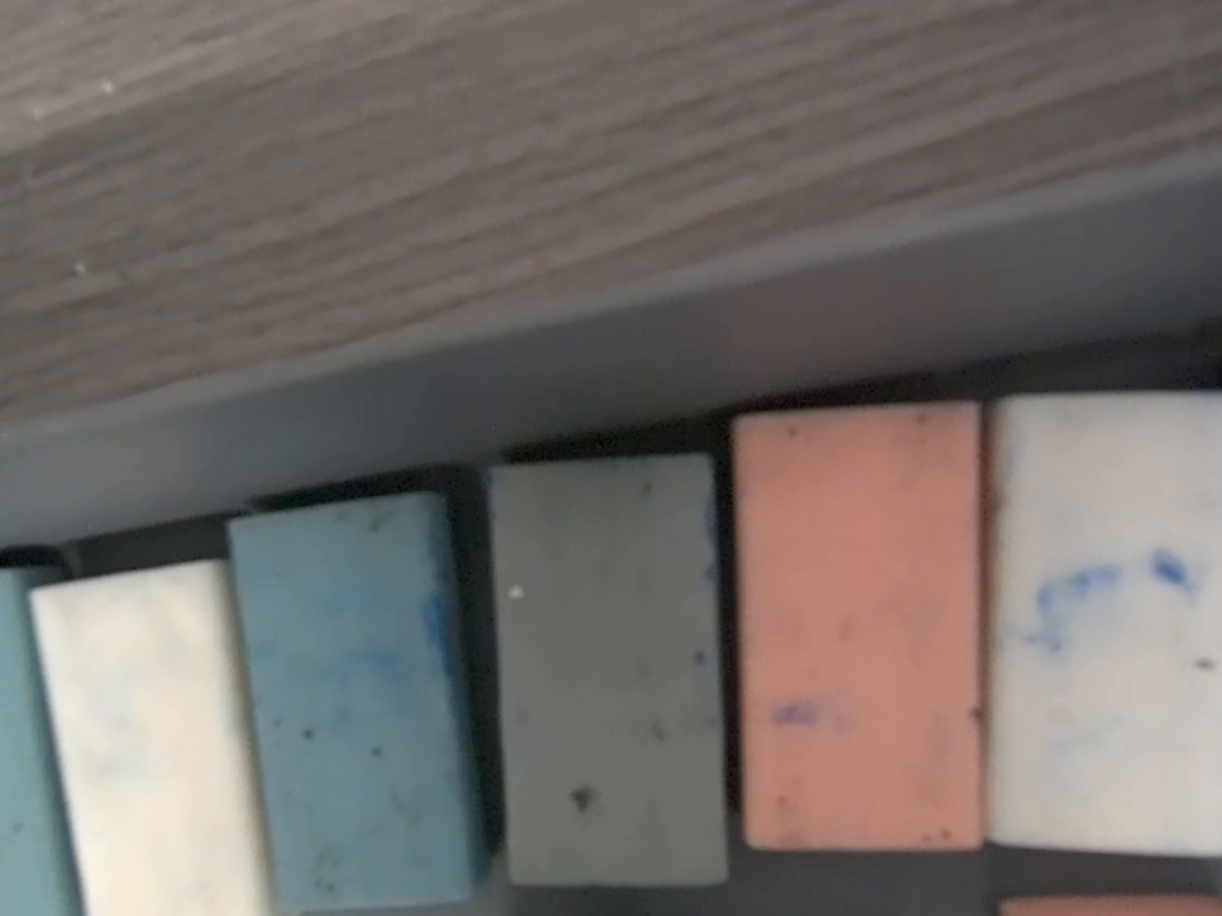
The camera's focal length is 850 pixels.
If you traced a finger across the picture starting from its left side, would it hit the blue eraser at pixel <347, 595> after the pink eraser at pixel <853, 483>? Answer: no
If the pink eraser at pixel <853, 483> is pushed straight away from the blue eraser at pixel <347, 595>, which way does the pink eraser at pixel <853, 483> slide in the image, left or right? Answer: right
